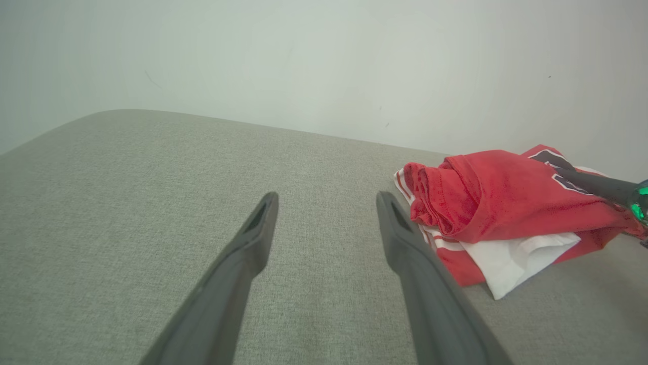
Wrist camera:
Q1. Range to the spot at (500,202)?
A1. Depth: 242 millimetres.

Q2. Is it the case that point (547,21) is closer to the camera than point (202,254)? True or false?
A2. False.

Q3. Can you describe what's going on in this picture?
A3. Two dark gripper fingers reach over a grey surface, with a crumpled red and white cloth bundle on the right, a dark gripper-like part touching it, and a pale wall behind.

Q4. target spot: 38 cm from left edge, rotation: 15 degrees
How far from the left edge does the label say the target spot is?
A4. 38 cm

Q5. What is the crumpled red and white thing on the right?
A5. It looks like a bundle of fabric, possibly a piece of clothing.

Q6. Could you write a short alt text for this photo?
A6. A wrist-camera view of open gripper fingers over a grey surface with rumpled fabric to one side.

